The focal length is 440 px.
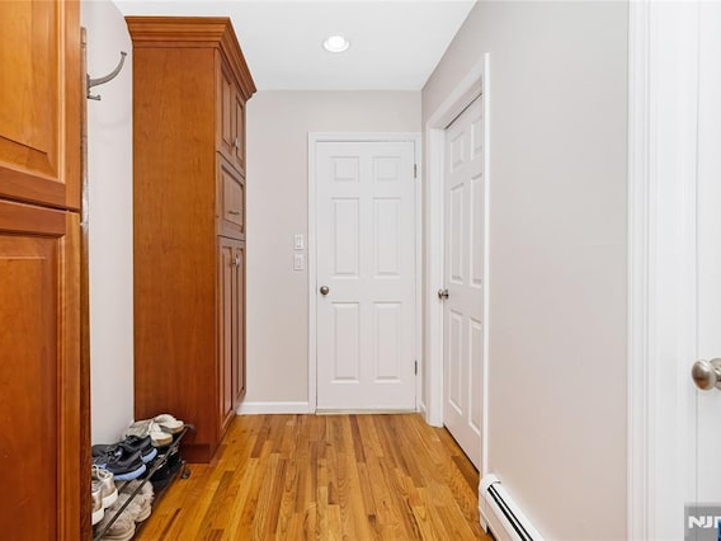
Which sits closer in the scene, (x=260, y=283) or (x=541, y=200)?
(x=541, y=200)

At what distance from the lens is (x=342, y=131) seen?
3.12m

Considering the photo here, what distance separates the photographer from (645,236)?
945 millimetres

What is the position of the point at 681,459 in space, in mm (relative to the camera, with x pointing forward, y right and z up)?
(930, 676, -397)

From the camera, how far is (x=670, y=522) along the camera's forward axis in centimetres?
94

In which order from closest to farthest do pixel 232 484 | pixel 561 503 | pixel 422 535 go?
pixel 561 503, pixel 422 535, pixel 232 484

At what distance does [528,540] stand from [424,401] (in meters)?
1.64

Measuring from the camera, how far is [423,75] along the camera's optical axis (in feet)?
9.43

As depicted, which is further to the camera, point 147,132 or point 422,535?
point 147,132

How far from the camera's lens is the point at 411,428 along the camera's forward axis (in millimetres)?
2841

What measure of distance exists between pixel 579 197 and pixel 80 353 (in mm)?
1309

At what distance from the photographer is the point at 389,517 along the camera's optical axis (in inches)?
71.9

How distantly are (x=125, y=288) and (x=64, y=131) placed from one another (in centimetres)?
142

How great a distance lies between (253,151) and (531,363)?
7.79ft

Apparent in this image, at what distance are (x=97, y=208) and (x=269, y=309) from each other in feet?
4.62

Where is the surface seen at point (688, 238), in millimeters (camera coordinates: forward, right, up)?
(922, 686, 68)

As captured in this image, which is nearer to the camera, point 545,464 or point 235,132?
point 545,464

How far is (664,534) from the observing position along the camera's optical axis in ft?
3.08

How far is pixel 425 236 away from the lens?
3.00 metres

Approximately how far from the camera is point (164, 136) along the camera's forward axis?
2221mm

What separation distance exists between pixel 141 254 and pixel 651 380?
7.15 feet

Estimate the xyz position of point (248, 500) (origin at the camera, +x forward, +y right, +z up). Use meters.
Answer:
(1.95, -0.50, -1.02)

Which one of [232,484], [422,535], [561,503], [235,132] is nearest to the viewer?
[561,503]
